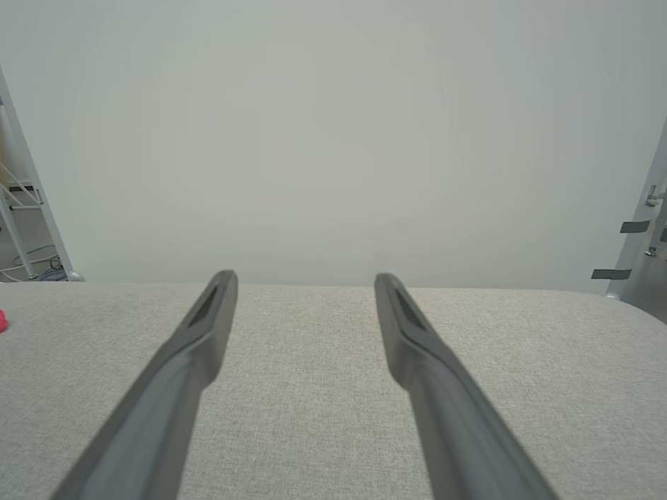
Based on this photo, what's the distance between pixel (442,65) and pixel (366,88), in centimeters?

I'd say 11.9 centimeters.

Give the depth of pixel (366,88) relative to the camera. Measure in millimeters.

578 millimeters or so.

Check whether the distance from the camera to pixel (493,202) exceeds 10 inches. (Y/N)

Y.

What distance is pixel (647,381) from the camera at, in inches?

Roughly 13.2 inches.

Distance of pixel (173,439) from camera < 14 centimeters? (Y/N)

Y.

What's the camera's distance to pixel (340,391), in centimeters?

Depth: 30.8 centimeters.

